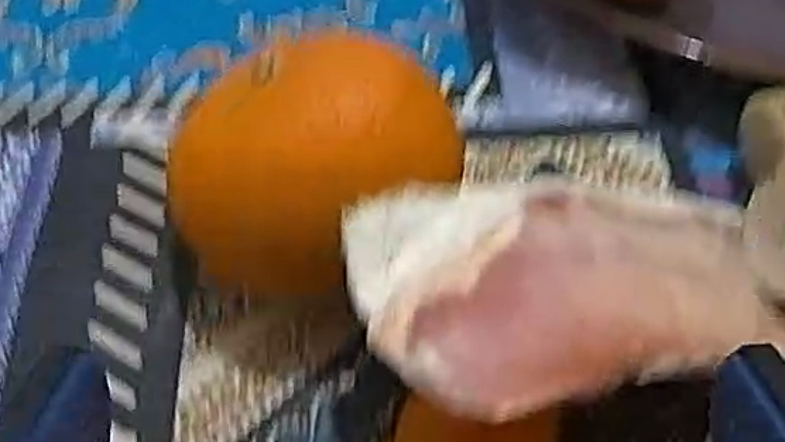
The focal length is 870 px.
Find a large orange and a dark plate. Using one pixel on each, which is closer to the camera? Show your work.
Large orange: pixel (326, 120), depth ≈ 16.7 cm
Dark plate: pixel (781, 4), depth ≈ 25.5 cm
Compare the depths: 16.7 < 25.5
Closer: large orange
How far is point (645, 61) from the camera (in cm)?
24.2
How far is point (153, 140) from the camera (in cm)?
22.1
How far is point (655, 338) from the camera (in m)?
0.145
